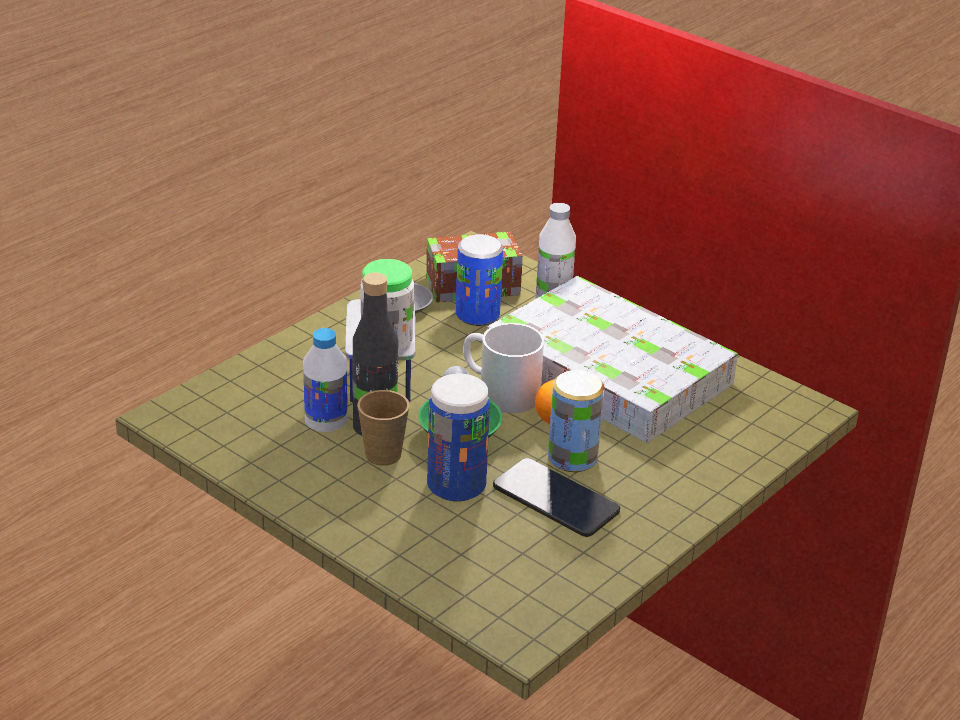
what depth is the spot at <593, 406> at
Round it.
~7 ft.
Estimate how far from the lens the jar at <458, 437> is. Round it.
~7 ft.
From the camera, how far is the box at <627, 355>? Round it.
~8 ft.
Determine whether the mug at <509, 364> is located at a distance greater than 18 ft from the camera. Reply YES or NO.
NO.
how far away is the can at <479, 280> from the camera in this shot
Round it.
~8 ft.
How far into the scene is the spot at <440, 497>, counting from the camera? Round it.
~7 ft.
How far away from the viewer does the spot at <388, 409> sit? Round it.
~7 ft.
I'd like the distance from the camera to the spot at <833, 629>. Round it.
~9 ft.
